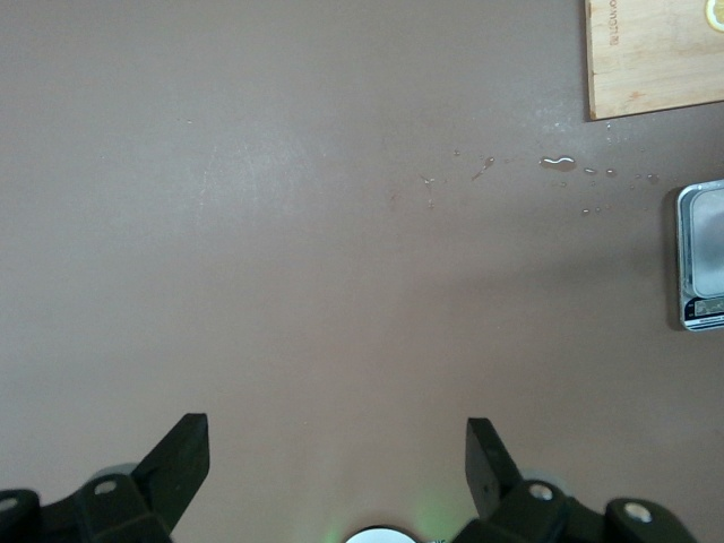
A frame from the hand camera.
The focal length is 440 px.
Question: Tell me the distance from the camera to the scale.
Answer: The depth is 56.8cm.

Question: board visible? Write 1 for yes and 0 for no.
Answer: 1

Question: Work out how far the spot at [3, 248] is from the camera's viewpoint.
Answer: Looks like 62.1cm.

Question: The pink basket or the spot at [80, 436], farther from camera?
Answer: I don't see any pink basket in this image.

